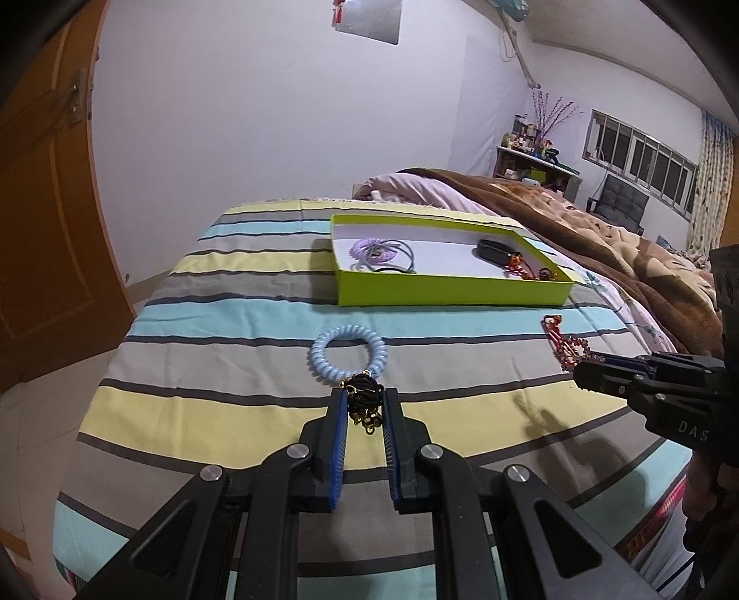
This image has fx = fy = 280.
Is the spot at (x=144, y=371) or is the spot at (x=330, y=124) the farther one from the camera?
spot at (x=330, y=124)
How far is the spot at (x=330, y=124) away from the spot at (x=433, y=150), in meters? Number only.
0.806
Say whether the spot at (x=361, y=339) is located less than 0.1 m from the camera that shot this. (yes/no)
No.
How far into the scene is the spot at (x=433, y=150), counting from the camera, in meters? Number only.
1.609
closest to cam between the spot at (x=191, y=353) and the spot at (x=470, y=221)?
spot at (x=191, y=353)
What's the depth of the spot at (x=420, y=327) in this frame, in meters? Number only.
0.237
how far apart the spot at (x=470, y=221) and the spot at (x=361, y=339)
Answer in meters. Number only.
0.394
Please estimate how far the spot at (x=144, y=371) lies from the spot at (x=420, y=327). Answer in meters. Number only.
0.228
